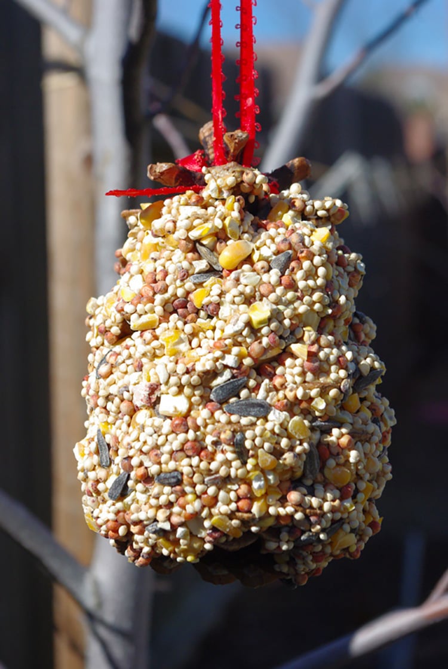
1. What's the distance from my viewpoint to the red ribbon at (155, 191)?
24.4 cm
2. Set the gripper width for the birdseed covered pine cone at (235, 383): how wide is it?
6.7 cm
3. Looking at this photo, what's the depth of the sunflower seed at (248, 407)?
22.5 cm
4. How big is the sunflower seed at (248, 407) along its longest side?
1.0 cm
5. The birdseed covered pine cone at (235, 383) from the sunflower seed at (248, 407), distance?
0.6 cm
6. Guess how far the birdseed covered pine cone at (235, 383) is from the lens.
22.6 cm
